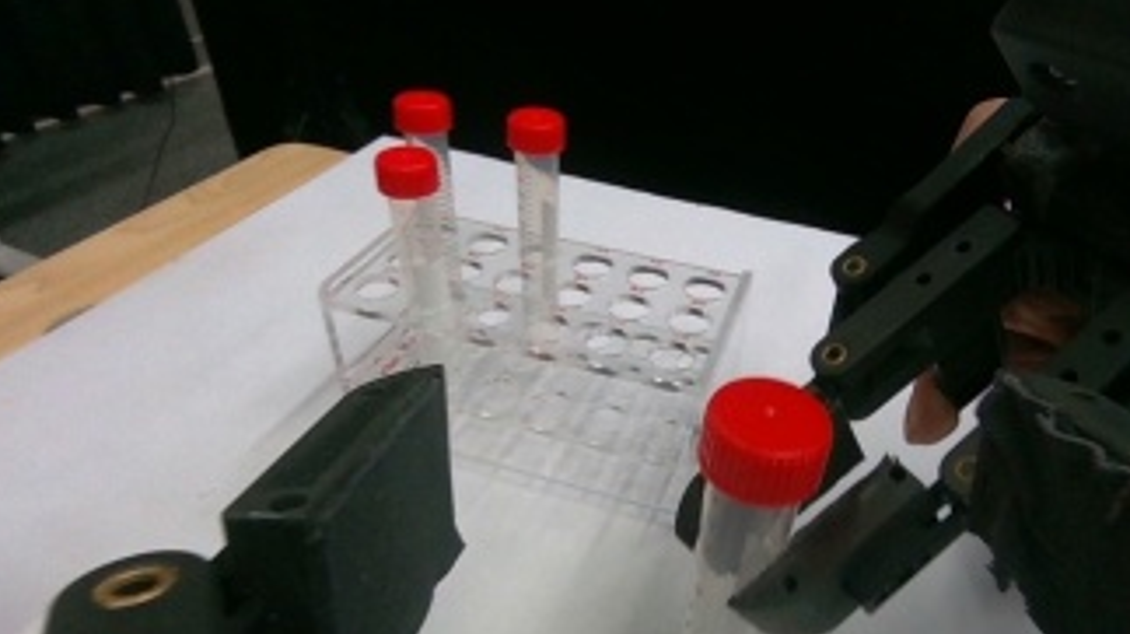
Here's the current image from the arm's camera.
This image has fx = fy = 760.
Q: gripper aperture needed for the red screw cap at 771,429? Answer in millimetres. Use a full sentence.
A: The physical width of the red screw cap at 771,429 comes out to 20 millimetres.
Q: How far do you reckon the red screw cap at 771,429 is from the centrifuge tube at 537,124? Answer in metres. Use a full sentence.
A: Measured point to point, the red screw cap at 771,429 and the centrifuge tube at 537,124 are 0.205 metres apart.
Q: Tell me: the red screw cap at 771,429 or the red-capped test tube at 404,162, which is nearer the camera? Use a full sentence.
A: The nearer to the camera, of the red screw cap at 771,429 and the red-capped test tube at 404,162, is the red screw cap.
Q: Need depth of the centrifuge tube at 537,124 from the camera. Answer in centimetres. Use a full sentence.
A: From where the picture was taken, the centrifuge tube at 537,124 is about 28.5 centimetres away.
